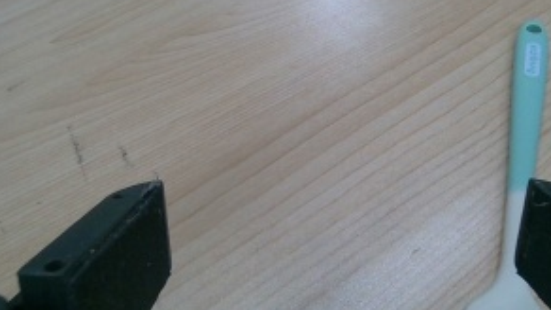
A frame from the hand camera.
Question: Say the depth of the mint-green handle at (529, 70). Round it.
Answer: 19 cm

